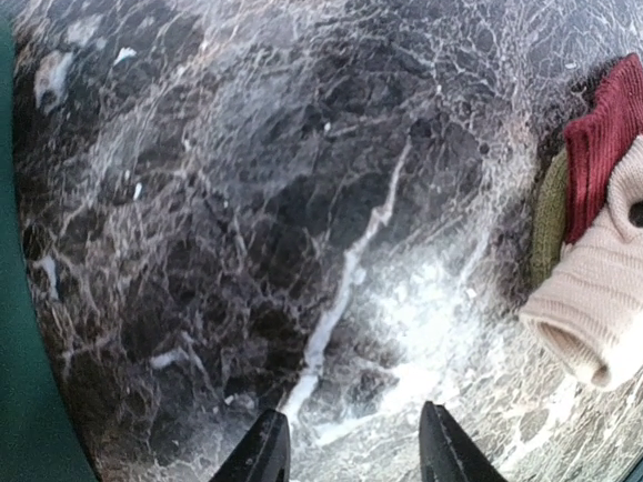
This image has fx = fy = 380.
The sock at (598, 138) sits 109 mm from the gripper's fingertips.
